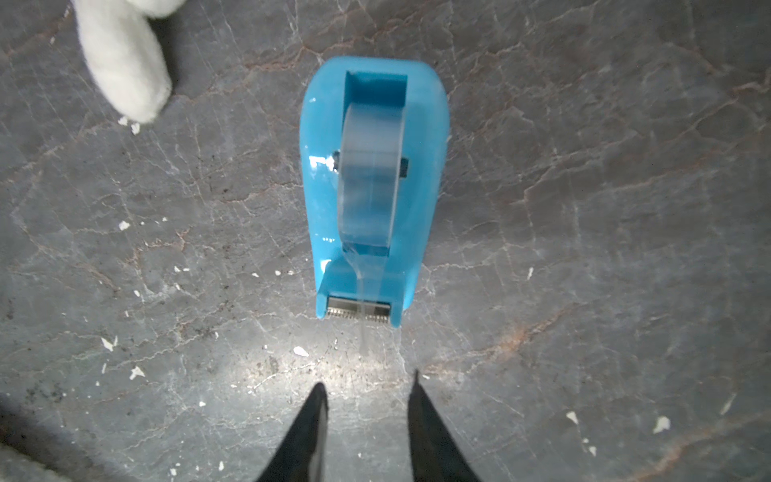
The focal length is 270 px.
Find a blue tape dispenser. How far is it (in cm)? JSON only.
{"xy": [376, 111], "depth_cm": 9.1}
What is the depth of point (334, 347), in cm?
15.9
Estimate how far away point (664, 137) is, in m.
0.126
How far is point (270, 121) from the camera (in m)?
0.138
